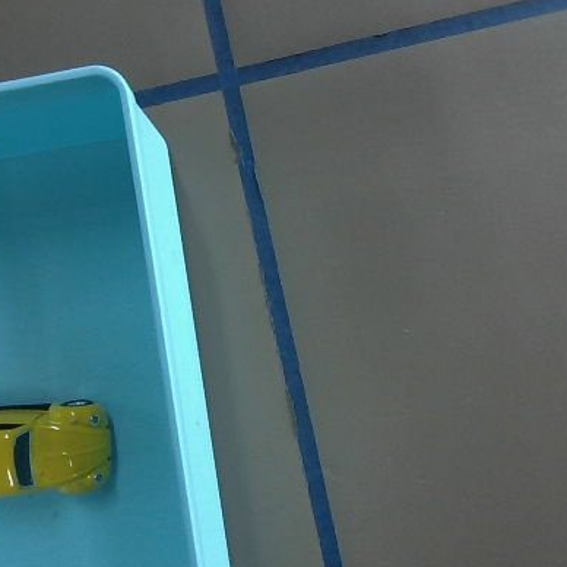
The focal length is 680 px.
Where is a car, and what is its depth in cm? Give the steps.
Location: (10, 449)
Opposite edges: (12, 405), (16, 494)
Size in pixels = sqrt((16 - 12)^2 + (494 - 405)^2) = 89 px
Actual size: about 4.7 cm
Depth = focal length * actual size / size in pixels = 680 * 4.7 / 89 = 35.9 cm
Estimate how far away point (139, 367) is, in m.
0.383
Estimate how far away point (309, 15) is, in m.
0.379
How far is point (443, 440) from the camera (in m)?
0.377
